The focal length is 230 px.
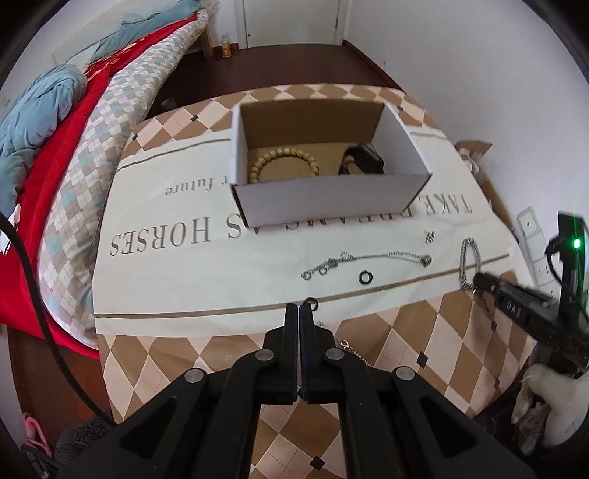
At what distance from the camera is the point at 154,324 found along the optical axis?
185mm

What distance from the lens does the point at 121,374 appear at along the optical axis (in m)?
0.161

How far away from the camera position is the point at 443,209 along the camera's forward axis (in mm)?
244

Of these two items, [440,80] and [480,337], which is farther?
[440,80]

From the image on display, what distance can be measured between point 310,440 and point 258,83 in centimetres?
150.5

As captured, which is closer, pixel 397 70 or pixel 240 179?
pixel 240 179

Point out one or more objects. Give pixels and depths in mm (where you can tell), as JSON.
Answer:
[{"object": "thin chain", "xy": [369, 256]}, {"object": "wooden bead bracelet", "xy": [283, 162]}, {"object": "cloth-covered desk", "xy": [154, 324], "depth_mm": 185}, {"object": "white cardboard box", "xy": [324, 200], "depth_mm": 199}]

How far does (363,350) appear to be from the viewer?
0.608 ft

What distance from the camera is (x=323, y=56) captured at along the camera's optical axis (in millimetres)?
1285

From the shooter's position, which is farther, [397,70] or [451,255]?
[397,70]

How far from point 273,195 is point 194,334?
145 millimetres

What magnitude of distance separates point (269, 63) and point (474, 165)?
1.454 metres

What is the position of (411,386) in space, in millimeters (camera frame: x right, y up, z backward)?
(38, -45, -57)

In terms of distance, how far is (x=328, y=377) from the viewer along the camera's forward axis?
6.9cm

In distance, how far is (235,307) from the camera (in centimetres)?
19.7

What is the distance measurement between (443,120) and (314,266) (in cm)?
110.5

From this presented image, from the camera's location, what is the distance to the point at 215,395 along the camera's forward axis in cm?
6.1

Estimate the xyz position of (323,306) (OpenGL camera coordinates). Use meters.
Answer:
(0.024, -0.051, -0.200)
